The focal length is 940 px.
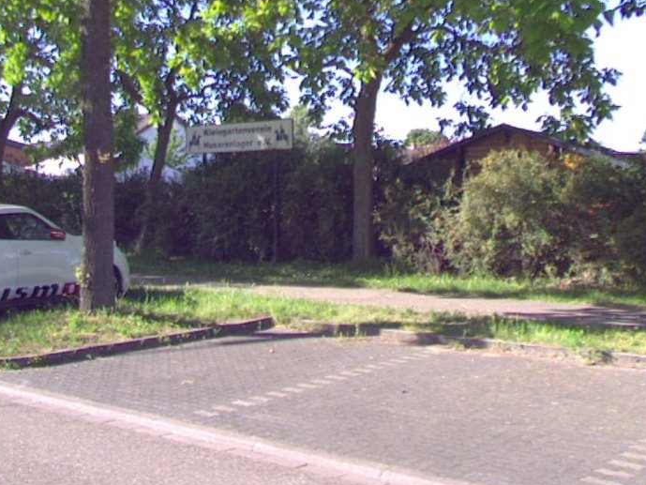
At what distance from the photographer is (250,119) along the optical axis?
22.7 meters

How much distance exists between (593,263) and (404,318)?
5.11m

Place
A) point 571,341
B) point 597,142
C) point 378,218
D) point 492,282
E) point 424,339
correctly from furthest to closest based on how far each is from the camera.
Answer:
point 597,142 → point 378,218 → point 492,282 → point 424,339 → point 571,341

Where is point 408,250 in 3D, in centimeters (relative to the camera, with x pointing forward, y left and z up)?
(1749, -154, -12)

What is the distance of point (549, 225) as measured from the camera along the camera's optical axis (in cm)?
1615

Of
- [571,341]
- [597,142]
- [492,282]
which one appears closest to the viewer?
[571,341]

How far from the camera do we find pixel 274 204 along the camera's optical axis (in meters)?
19.6

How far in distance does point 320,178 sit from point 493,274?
148 inches

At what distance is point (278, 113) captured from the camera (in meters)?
22.7

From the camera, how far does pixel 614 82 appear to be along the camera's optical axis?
18.6 metres

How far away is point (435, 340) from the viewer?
34.7 ft

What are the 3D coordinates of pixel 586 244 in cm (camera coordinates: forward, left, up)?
(1588, -429, 0)

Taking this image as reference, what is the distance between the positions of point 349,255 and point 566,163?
442 centimetres

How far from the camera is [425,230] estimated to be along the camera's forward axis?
17.3 m

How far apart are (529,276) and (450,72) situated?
7553 millimetres

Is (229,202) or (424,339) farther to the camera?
(229,202)

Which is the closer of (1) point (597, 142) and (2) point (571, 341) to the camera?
(2) point (571, 341)

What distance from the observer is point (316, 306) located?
12.8m

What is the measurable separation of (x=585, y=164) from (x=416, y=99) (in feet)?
23.0

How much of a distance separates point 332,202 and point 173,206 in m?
4.40

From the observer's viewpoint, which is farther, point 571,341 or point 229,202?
point 229,202

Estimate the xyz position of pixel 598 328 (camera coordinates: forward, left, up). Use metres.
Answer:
(10.78, -3.02, -0.91)

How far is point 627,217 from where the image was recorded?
15.9 metres
